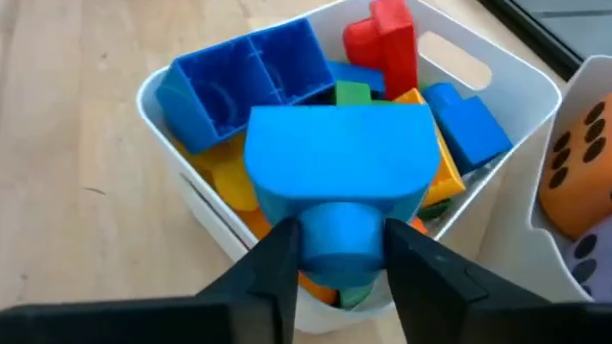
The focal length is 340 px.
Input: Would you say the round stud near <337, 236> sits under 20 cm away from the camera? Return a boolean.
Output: true
